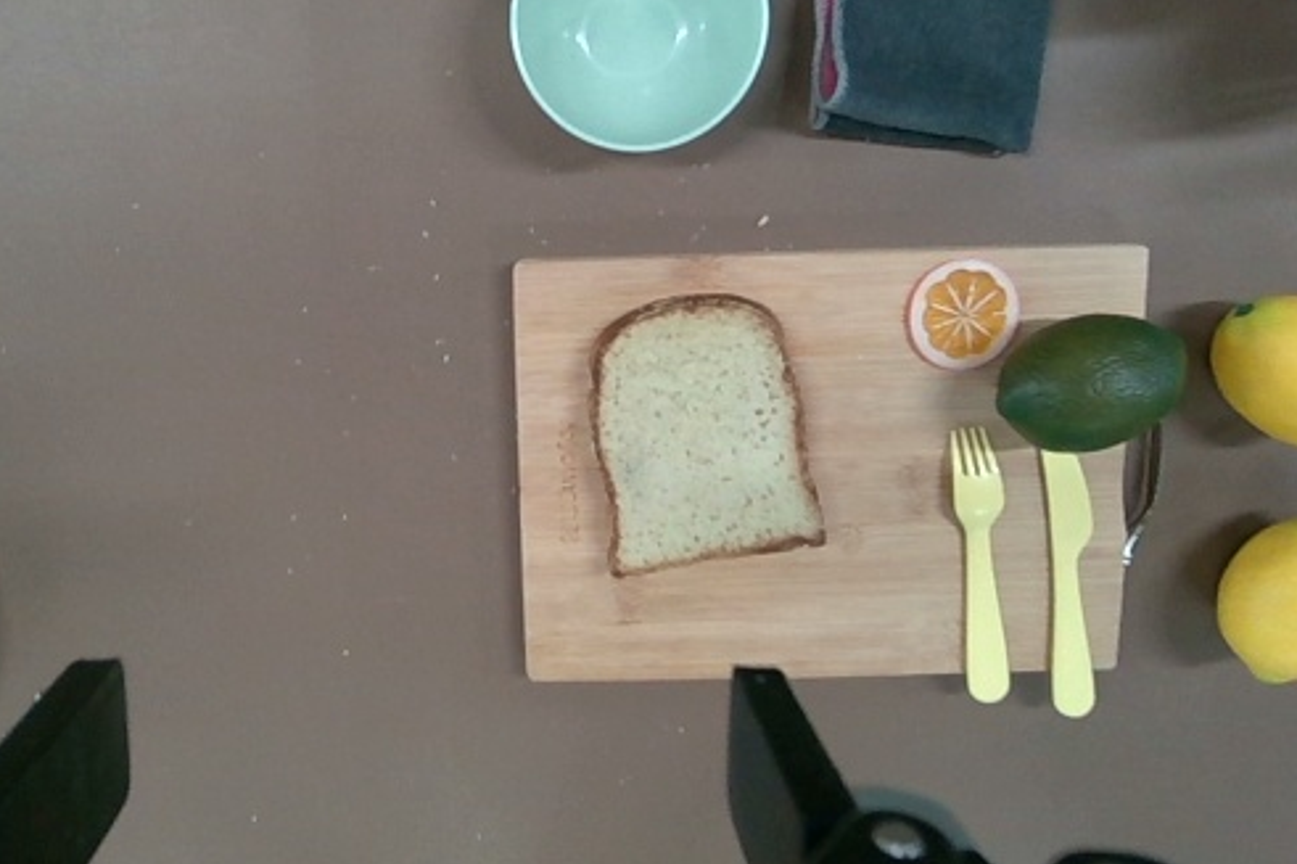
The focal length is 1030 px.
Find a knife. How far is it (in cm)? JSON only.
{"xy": [1065, 484], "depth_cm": 54.1}
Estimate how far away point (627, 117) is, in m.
0.510
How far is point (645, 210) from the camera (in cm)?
54.3
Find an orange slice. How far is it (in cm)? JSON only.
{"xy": [965, 313], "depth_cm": 52.7}
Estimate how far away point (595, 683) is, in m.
0.589
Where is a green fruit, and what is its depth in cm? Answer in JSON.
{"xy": [1089, 381], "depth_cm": 47.7}
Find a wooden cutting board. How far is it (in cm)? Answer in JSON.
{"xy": [865, 603], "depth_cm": 56.2}
